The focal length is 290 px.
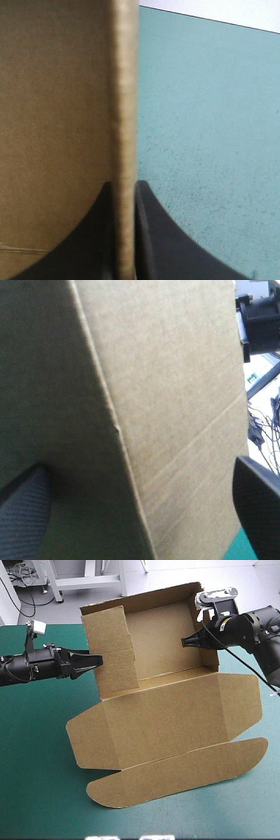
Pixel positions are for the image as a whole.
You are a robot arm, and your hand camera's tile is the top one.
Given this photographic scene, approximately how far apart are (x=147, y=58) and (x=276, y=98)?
0.198 m

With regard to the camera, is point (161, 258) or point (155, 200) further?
point (155, 200)

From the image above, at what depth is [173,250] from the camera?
7.4cm

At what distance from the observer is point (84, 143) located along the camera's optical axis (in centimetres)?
16.9

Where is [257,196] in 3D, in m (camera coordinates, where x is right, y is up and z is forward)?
(0.148, -0.071, 0.381)

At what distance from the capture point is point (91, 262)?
0.218 feet

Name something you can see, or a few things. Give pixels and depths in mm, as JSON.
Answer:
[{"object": "box", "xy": [23, 116], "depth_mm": 166}]

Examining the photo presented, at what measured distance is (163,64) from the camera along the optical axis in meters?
0.450

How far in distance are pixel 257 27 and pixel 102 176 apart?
0.428 metres

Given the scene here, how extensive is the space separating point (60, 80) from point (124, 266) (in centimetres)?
10.5

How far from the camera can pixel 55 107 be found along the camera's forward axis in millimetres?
164

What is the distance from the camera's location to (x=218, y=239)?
14.24 inches

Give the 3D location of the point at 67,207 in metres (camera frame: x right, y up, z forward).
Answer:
(-0.046, -0.042, 0.181)

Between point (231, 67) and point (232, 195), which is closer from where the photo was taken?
point (232, 195)

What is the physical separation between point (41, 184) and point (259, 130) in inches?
12.98

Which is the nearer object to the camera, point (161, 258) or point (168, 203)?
point (161, 258)

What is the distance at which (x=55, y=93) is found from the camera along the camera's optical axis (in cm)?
16.1

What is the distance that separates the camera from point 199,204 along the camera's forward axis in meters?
0.375
